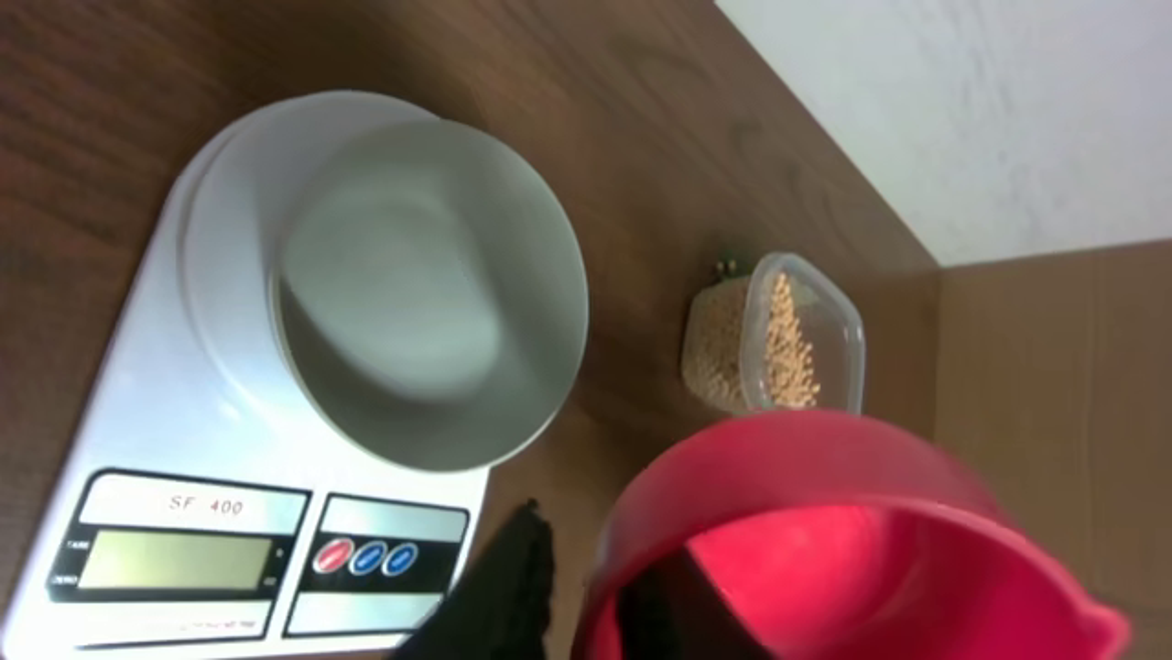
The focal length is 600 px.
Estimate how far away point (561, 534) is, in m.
0.339
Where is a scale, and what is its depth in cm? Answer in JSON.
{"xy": [242, 541], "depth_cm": 20.9}
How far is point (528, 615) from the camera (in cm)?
7.3
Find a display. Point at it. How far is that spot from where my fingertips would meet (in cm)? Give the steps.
Where the fingertips would meet: at (585, 541), depth ~ 9.5 cm
Display: at (140, 560), depth ~ 18.9 cm
Ahead = object depth - fingertip depth = 18.9 - 9.5 = 9.4 cm
Right of the fingertips ~ -14.4 cm
Down from the fingertips ~ 4.0 cm
Distance = sqrt(ahead**2 + right**2 + down**2) = sqrt(9.4**2 + (-14.4)**2 + 4.0**2) = 17.7 cm
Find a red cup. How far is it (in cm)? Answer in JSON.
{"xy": [868, 561], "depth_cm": 11.3}
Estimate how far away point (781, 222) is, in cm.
53.9
